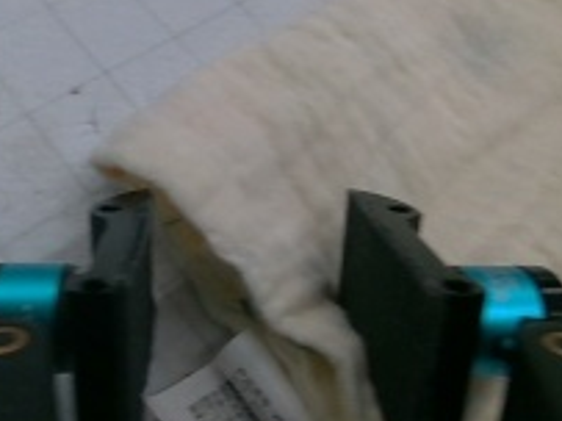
viewer distance to the surface at column 355, row 225	0.097 meters.
nearest to cam (the surface at column 181, row 78|the surface at column 209, row 272)	The surface at column 209, row 272.
the surface at column 206, row 236 distance from viewpoint	0.094 meters.
the surface at column 31, row 15 observed depth	0.134 meters.
est. distance the surface at column 31, row 15 to the surface at column 355, row 225	0.092 meters.
Distance (the surface at column 192, row 81, the surface at column 209, row 272)	0.040 meters.
lens-to-surface at column 192, row 81 distance	0.116 meters.
